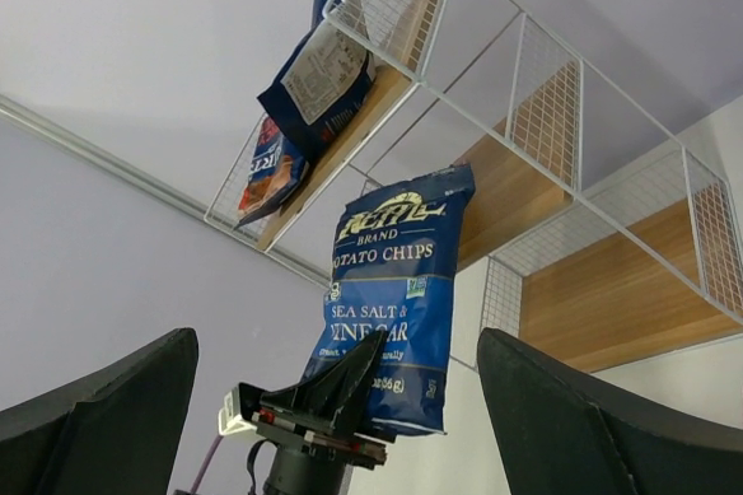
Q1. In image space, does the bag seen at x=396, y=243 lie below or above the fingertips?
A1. Above.

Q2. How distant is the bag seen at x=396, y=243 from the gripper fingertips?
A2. About 253 mm.

